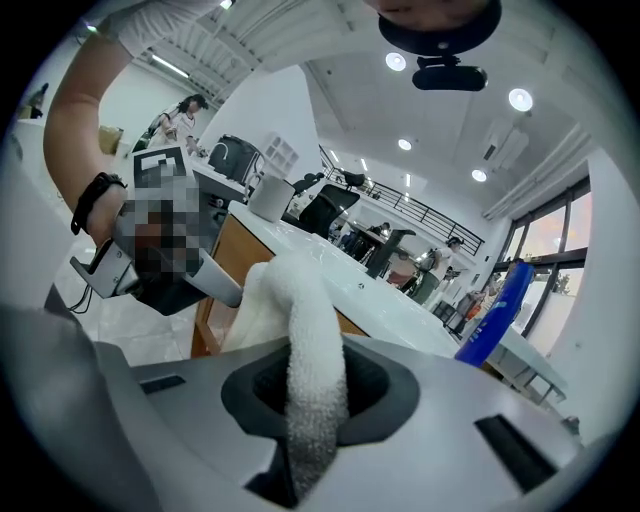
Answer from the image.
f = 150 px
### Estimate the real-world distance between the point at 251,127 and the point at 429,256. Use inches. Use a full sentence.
A straight line from the point at 251,127 to the point at 429,256 would be 171.5 in long.

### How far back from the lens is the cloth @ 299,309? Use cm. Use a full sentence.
The cloth @ 299,309 is at a depth of 8.6 cm.

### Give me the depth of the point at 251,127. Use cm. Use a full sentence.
In this image, the depth of the point at 251,127 is roughly 253.9 cm.

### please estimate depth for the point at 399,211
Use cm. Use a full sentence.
The depth of the point at 399,211 is 556.2 cm.

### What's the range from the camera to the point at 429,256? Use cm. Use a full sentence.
The range from the camera to the point at 429,256 is 213.1 cm.

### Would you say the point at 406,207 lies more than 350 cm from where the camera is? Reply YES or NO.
YES.

